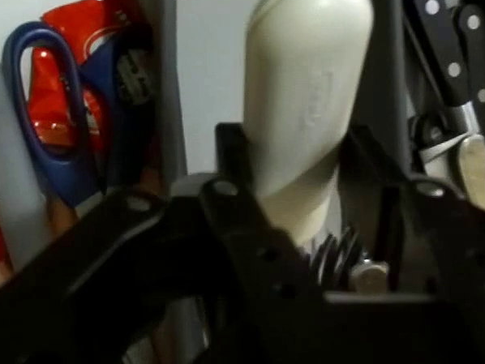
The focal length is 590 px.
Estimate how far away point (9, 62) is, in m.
0.25
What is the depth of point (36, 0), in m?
0.26
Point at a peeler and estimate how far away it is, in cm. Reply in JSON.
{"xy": [306, 66], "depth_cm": 14.1}
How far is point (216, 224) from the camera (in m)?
0.11
